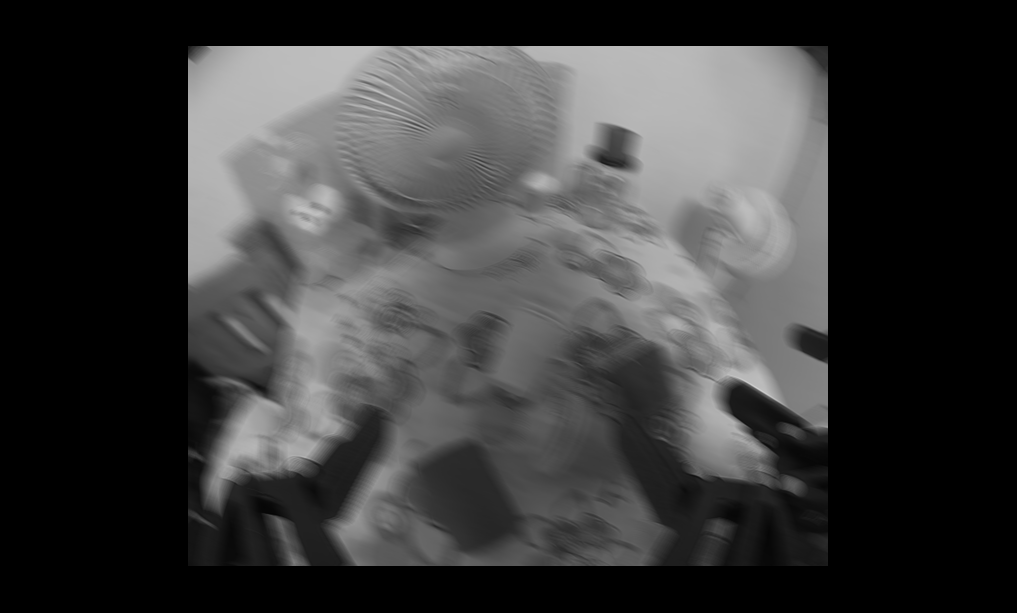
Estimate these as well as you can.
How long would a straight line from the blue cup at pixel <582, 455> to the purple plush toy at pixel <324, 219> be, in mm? 442 mm
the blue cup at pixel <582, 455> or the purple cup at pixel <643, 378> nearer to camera The blue cup
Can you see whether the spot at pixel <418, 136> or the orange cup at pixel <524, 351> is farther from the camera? The orange cup at pixel <524, 351>
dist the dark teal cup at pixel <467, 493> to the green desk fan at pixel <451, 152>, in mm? 295 mm
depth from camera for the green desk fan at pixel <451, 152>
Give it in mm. 220 mm
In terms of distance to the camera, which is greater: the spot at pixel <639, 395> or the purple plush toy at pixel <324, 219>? The purple plush toy at pixel <324, 219>
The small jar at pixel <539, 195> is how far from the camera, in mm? 450 mm
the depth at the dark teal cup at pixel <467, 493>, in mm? 185 mm
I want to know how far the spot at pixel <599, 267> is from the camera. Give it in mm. 414 mm
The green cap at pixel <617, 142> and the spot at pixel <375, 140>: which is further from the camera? The green cap at pixel <617, 142>
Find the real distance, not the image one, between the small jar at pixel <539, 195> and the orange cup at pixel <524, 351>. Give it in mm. 303 mm
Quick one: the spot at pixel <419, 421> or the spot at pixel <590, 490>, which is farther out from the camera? The spot at pixel <419, 421>
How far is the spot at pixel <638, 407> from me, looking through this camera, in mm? 242 mm
